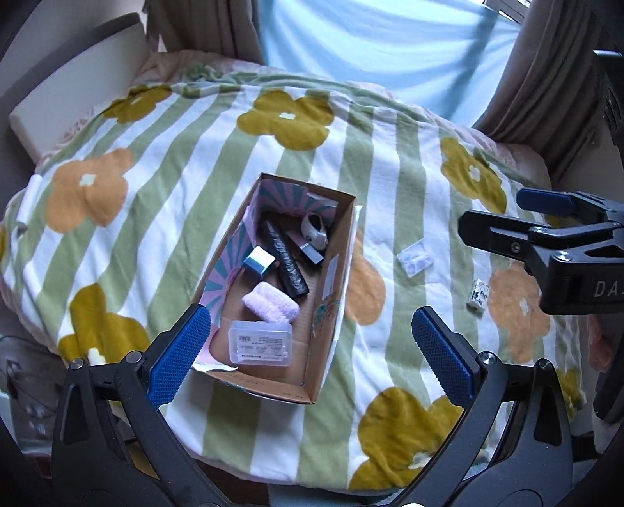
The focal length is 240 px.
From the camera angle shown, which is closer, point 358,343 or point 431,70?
point 358,343

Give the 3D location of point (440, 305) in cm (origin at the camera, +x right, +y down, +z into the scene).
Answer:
(25.4, 13.1, 41.7)

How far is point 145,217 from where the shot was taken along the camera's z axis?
0.383 m

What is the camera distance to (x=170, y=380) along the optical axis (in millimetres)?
68

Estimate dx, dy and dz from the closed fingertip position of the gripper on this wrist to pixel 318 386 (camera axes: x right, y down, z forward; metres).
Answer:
(0.007, 0.130, 0.103)

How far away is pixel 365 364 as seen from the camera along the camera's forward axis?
0.342 meters

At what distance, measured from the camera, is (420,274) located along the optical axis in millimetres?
450

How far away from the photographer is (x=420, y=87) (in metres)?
0.850

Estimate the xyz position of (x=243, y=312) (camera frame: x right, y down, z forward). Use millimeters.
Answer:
(-108, 114, 355)

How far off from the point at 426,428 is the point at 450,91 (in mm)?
1217

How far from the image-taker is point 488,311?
42.2 cm

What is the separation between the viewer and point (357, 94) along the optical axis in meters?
0.653

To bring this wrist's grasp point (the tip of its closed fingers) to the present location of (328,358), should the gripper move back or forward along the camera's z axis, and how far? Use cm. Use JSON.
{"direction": "forward", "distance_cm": 12.4}

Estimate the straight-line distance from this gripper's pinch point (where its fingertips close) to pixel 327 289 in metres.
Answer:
0.211

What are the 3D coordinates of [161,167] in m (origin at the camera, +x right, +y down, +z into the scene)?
(-0.350, -0.166, 0.457)

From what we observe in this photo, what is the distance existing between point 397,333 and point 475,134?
2.613 feet

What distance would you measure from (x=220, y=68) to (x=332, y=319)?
3.062ft

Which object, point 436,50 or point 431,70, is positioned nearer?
point 436,50

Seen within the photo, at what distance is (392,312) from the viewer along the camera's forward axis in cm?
39.8

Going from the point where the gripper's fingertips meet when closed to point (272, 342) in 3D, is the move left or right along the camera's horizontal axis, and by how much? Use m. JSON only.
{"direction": "left", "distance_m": 0.054}

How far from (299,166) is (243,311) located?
327mm

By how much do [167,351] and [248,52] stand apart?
1.050 m

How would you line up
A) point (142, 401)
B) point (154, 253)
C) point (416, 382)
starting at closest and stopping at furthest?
point (142, 401) → point (416, 382) → point (154, 253)

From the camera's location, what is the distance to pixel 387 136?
0.613m

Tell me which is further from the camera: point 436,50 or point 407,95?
point 407,95

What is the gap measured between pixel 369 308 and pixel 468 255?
0.286m

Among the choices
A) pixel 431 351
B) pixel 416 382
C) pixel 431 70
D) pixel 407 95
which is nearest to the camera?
pixel 431 351
